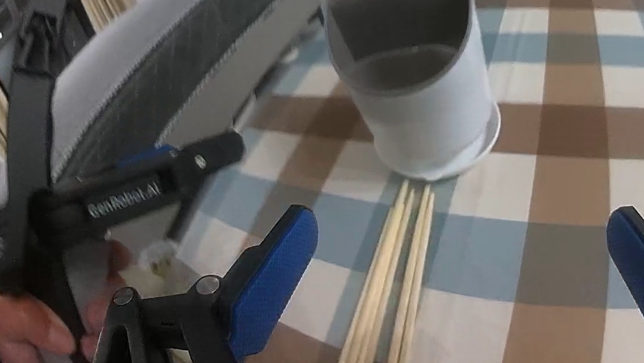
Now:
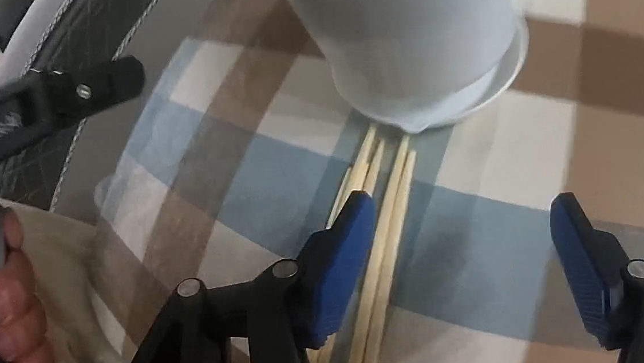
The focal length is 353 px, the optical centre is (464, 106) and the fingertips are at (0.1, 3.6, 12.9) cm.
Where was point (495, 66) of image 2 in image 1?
[481, 136]
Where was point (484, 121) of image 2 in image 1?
[477, 172]
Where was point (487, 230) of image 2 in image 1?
[482, 236]
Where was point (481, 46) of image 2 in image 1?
[468, 124]
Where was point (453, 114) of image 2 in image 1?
[457, 168]
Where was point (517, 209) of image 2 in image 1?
[501, 221]
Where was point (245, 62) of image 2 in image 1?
[305, 145]
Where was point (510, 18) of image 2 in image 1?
[486, 104]
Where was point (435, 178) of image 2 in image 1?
[448, 209]
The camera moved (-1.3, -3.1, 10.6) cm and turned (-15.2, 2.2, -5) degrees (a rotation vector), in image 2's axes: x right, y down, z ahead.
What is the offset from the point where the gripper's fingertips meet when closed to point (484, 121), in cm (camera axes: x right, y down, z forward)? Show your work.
In image 1: (477, 172)
Lens distortion: small
With the camera's turn undone = (477, 172) rotated by (15.2, -2.2, 5) degrees = (462, 78)
Disparity in y = 78 − 121 = -43 px
Pixels from centre = 78 − 106 = -28 px
Depth = (focal length × move down − pixels from centre × move ahead) ÷ disparity = (353 × (-3.1) − (-28) × 10.6) ÷ (-43) = (-1094.3 − (-296.8)) ÷ (-43) = -797.5 ÷ (-43) = 18.5 cm
Right of the camera = (x − centre x) × depth ÷ focal length = (484 − 464) × 18.5 ÷ 353 = 1.0 cm
Down from the camera = (y − centre y) × depth ÷ focal length = (121 − 106) × 18.5 ÷ 353 = 0.8 cm
From the fingertips = (right, down, depth) − fingertips = (1.0, 0.8, 18.5) − (0.1, 3.6, 12.9) = (0.9, -2.8, 5.6) cm
If I closed now, would that point be between the fingertips? no
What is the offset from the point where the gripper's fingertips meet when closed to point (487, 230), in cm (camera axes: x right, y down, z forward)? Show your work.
In image 1: (482, 236)
Lens distortion: small
With the camera's turn undone = (482, 236) rotated by (15.2, -2.2, 5) degrees = (461, 137)
Disparity in y = 137 − 230 = -93 px
Pixels from centre = 137 − 106 = 31 px
Depth = (focal length × move down − pixels from centre × move ahead) ÷ disparity = (353 × (-3.1) − 31 × 10.6) ÷ (-93) = (-1094.3 − 328.6) ÷ (-93) = -1422.9 ÷ (-93) = 15.3 cm
Right of the camera ≈ 1.0 cm
Down from the camera ≈ 5.6 cm
From the fingertips = (right, down, depth) − fingertips = (1.0, 5.6, 15.3) − (0.1, 3.6, 12.9) = (0.9, 2.0, 2.4) cm
If I closed now, would that point be between the fingertips? no
